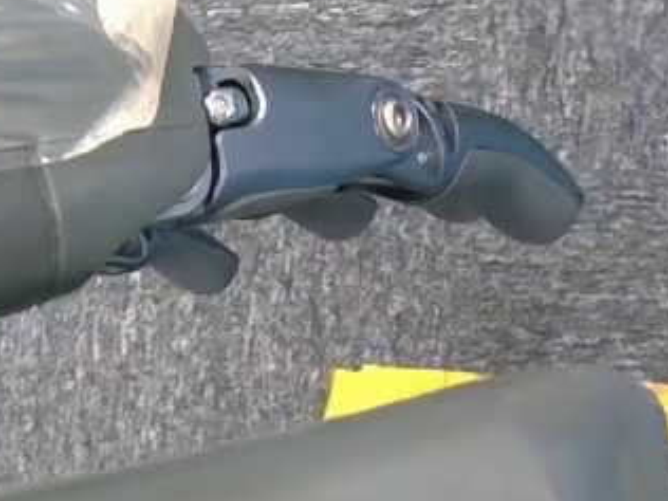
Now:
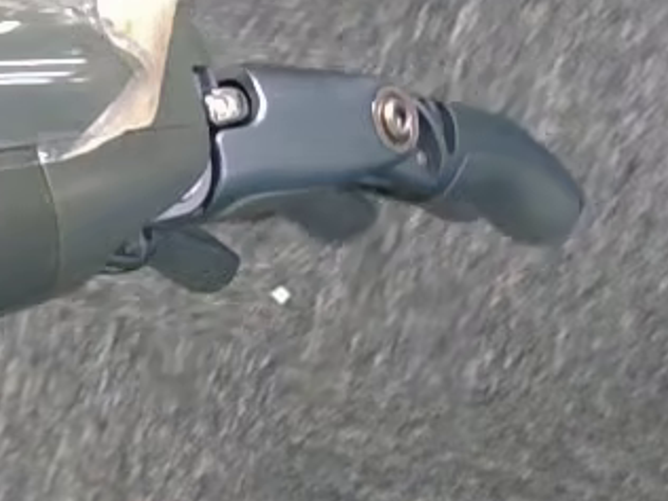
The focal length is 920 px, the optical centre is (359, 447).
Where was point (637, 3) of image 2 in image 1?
out of view
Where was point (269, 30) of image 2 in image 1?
out of view
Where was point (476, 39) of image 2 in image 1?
out of view
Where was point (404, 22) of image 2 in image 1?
out of view
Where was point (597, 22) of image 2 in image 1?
out of view
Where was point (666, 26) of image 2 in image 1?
out of view
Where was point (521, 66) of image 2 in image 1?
out of view
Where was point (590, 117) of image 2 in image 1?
out of view
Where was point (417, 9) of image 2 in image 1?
out of view
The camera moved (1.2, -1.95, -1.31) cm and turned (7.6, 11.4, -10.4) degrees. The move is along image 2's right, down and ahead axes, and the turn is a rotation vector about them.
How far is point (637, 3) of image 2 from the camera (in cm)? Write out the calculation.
Same point in image 1: out of view, so can't triangulate
Depth by eye ~ 40.9 cm
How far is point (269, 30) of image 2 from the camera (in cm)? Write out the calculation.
Same point in image 1: out of view, so can't triangulate
Depth by eye ~ 39.7 cm
